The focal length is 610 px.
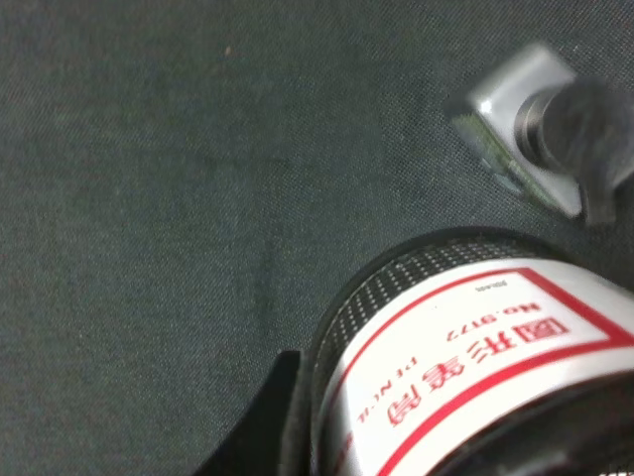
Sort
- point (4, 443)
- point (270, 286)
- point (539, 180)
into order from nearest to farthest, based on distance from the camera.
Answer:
point (539, 180) < point (270, 286) < point (4, 443)

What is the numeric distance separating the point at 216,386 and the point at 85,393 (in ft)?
0.265

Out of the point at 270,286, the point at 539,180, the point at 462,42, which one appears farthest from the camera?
the point at 270,286

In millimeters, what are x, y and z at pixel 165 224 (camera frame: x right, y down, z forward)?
(-87, -8, 351)

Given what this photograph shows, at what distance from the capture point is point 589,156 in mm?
199

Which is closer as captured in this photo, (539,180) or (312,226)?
(539,180)

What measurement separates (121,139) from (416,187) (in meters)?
0.167

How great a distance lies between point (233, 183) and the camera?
0.344 m

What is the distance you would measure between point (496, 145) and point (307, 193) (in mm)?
126

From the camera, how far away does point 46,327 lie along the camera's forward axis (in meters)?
0.368

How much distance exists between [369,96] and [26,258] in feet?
0.721

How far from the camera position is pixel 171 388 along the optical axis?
36.6 cm

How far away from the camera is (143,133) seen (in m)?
0.345

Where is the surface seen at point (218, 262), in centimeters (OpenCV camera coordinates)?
(-5.7, 1.4, 35.1)

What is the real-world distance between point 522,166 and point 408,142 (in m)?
0.106

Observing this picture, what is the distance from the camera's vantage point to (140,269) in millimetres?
357

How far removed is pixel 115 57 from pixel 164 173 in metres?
0.068

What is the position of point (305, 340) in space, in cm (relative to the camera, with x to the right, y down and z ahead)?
(-0.6, 6.0, 35.5)

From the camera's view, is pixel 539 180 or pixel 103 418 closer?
pixel 539 180

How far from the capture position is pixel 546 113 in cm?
19.8

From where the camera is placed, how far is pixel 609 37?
1.030 ft

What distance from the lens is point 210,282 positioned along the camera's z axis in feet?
1.160
